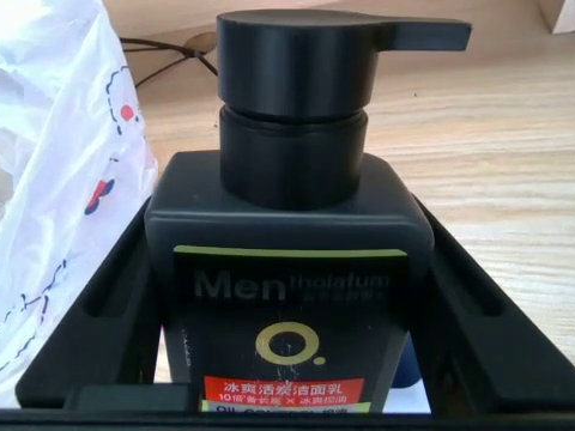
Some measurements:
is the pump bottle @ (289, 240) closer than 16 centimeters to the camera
yes
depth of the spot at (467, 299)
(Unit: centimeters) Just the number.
8.8
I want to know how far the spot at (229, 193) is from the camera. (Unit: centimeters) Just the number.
8.8
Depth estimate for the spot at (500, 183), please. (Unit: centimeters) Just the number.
26.4
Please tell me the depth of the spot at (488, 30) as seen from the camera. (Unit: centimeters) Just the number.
34.7
